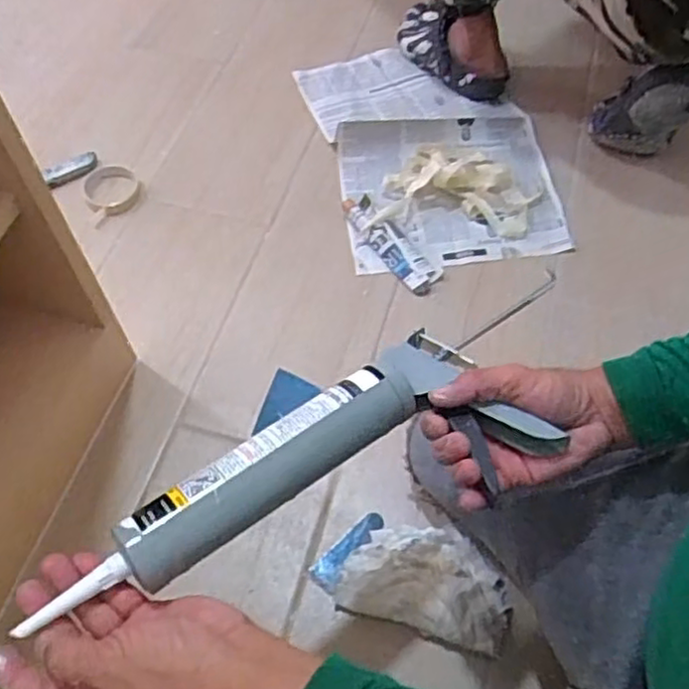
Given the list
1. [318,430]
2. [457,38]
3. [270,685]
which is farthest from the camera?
[457,38]

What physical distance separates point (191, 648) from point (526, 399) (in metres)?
0.283

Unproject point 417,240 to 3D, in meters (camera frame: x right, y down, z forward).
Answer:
(0.101, -0.144, 0.978)

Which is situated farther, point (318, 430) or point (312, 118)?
point (312, 118)

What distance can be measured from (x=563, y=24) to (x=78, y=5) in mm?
912

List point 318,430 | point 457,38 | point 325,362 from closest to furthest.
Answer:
point 318,430 < point 325,362 < point 457,38

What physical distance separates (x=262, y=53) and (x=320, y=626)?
38.73 inches

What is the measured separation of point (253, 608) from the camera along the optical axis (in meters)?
0.713

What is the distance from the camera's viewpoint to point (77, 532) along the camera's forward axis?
740 mm

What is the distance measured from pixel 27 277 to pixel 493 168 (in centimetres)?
66.2

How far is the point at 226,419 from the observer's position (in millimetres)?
843

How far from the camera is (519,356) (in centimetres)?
85.8

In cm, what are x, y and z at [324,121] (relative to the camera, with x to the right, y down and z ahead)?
(-3.2, -35.4, 111.1)

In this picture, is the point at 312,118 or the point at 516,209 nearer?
the point at 516,209

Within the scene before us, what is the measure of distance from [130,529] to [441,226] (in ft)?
2.215

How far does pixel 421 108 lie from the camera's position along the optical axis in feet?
3.665

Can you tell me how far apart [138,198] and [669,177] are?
79.5cm

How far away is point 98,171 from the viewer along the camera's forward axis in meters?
1.049

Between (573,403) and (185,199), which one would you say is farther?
(185,199)

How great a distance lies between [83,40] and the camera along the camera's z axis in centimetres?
124.9

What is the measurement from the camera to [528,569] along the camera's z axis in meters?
0.607

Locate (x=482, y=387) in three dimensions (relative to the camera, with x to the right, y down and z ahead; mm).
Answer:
(102, 32, 519)

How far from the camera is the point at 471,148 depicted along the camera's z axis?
107.1 cm
